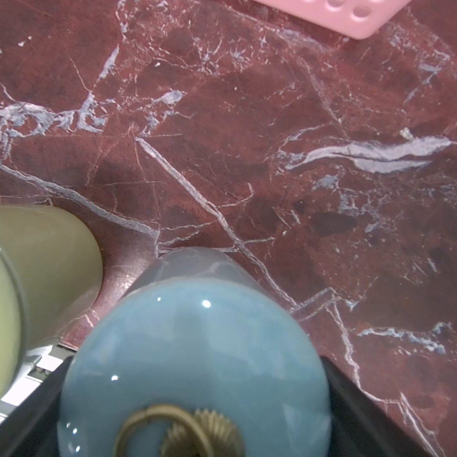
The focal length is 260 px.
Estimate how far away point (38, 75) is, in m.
0.170
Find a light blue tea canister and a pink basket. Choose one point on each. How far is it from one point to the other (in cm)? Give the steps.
Light blue tea canister: at (197, 374), depth ≈ 6.8 cm
Pink basket: at (350, 11), depth ≈ 14.1 cm
Gap across the image ≈ 16.4 cm
Depth gap = 14.1 - 6.8 = 7.3 cm
Total distance = √(gap across the image² + depth gap²) = √(16.4² + 7.3²) = 18.0 cm
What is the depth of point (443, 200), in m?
0.168
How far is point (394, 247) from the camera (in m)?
0.170
